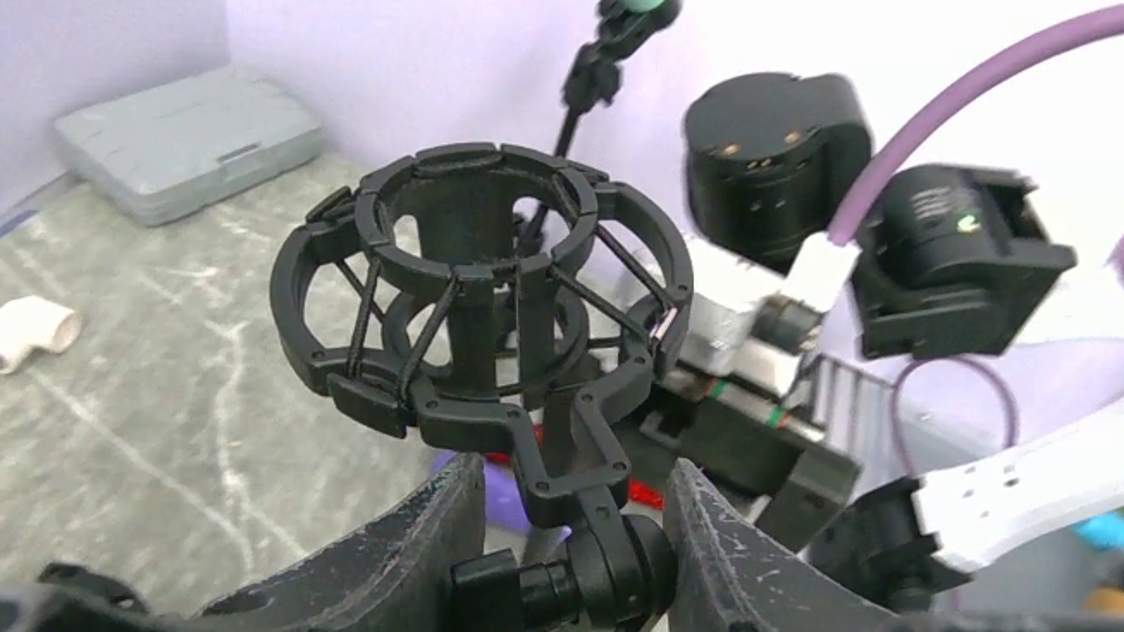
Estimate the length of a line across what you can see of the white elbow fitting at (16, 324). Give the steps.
Real size: about 3.9 cm
Edges: (8, 304), (29, 355)
Size in the image = sqrt((29 - 8)^2 + (355 - 304)^2) = 55 px
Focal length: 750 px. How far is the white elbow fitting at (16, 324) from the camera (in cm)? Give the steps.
Distance = focal length * real size / size in the image = 750 * 3.9 / 55 = 53.2 cm
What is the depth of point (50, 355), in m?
0.549
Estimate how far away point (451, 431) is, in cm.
13.9
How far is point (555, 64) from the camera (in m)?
0.683
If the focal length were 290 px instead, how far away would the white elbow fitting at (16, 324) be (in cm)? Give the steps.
Distance = focal length * real size / size in the image = 290 * 3.9 / 55 = 20.6 cm
